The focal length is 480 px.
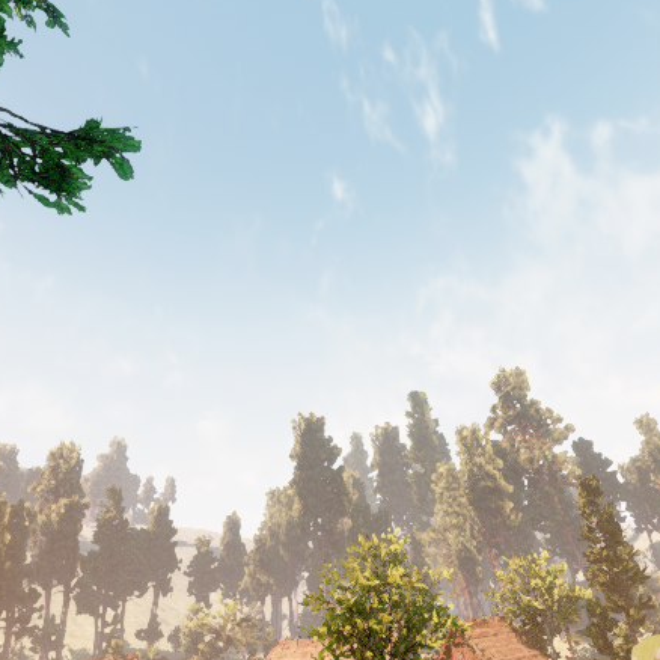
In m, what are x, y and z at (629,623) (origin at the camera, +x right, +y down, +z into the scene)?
(35.57, 35.24, 55.10)

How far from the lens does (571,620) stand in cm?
6609

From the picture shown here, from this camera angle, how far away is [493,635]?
51693 millimetres

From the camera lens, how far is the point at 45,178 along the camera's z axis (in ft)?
14.9

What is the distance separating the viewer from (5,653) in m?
70.0

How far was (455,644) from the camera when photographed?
5276 centimetres

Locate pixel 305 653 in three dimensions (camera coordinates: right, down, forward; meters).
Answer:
(-2.86, 36.37, 50.48)

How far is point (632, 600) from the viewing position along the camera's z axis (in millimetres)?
59598

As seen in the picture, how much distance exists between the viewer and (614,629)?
46.8 m

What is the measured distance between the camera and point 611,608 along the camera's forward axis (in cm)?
5676

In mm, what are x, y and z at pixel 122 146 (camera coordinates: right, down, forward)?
(-1809, -1551, 4319)

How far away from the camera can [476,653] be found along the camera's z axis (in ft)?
159
